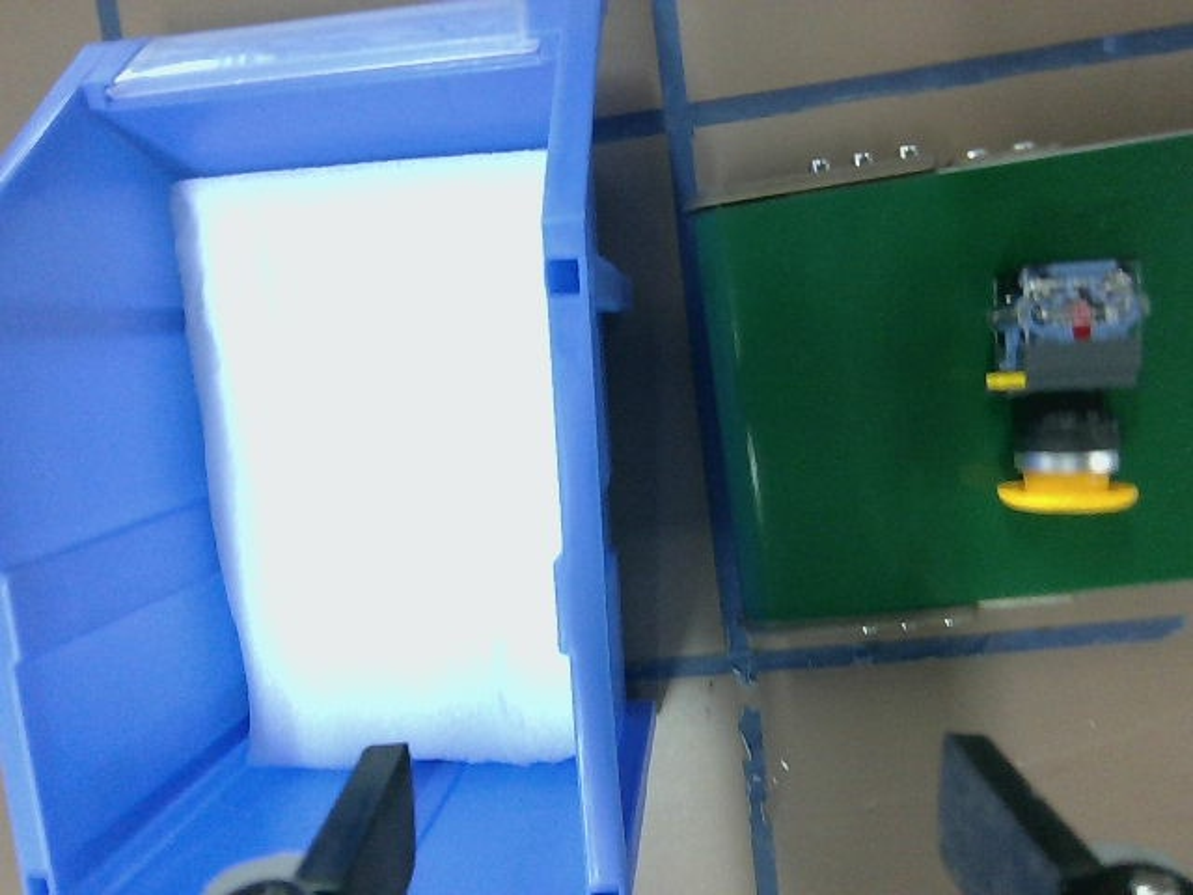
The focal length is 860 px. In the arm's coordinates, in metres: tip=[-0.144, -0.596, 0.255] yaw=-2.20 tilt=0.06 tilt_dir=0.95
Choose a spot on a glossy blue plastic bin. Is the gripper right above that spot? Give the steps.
Glossy blue plastic bin: at (138, 797)
Spot straight below the gripper: (663, 514)
Error right in the image ~ -0.207 m
Error up in the image ~ -0.093 m
Image right, in the arm's axes = (cos(yaw), sin(yaw)) = (cos(-2.20), sin(-2.20)) = (-0.589, -0.808)
Image up, in the arm's axes = (-sin(yaw), cos(yaw)) = (0.808, -0.589)
Move = error right * image right + error up * image up = -0.207 * (-0.589, -0.808) + (-0.093) * (0.808, -0.589) = (0.047, 0.222) m
Target = tip + move = (-0.144, -0.596) + (0.047, 0.222) = (-0.097, -0.374) m
Length of the move = sqrt(0.047**2 + 0.222**2) = 0.227 m
Lined up (within 0.02 m)? 0.227 >= 0.02, so no
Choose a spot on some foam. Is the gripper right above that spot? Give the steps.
Foam: at (366, 299)
Spot straight below the gripper: (663, 514)
Error right in the image ~ -0.125 m
Error up in the image ~ 0.101 m
Image right, in the arm's axes = (cos(yaw), sin(yaw)) = (cos(-2.20), sin(-2.20)) = (-0.589, -0.808)
Image up, in the arm's axes = (-sin(yaw), cos(yaw)) = (0.808, -0.589)
Move = error right * image right + error up * image up = -0.125 * (-0.589, -0.808) + 0.101 * (0.808, -0.589) = (0.155, 0.042) m
Target = tip + move = (-0.144, -0.596) + (0.155, 0.042) = (0.011, -0.554) m
Length of the move = sqrt(0.155**2 + 0.042**2) = 0.161 m
Lined up (within 0.02 m)? 0.161 >= 0.02, so no
